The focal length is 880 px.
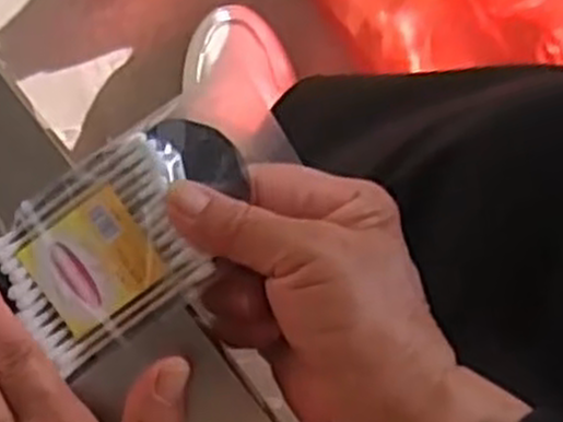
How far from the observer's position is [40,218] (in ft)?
1.043

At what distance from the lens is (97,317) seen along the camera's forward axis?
1.037 feet

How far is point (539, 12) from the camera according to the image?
2.025 ft

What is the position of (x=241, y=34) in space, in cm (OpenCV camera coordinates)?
(-3.9, -14.5, 75.6)

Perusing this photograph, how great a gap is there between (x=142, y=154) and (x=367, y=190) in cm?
8.2

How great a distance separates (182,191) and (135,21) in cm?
51.8

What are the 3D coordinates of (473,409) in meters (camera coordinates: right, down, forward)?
(0.057, 0.062, 0.282)

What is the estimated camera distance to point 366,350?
0.286 m

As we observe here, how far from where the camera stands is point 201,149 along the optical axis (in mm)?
327

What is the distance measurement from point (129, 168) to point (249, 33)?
460 millimetres

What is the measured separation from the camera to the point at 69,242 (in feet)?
1.041

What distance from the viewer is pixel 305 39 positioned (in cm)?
79.7

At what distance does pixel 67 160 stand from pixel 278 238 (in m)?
0.088

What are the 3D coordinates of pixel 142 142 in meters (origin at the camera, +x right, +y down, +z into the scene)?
(-0.052, -0.025, 0.321)

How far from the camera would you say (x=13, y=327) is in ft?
1.006

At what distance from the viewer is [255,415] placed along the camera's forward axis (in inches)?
12.93
